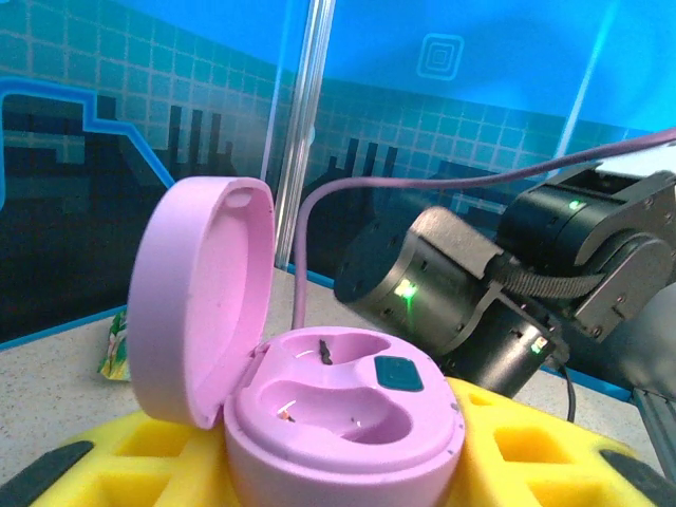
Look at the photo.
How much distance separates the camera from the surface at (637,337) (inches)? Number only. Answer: 26.6
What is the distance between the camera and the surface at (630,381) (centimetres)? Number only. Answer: 69.0
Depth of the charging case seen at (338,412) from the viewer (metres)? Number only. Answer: 0.069
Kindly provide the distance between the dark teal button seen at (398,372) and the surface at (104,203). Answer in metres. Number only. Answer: 0.593
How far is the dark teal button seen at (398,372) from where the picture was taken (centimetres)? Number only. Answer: 7.5
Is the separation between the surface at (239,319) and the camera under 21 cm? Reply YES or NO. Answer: YES
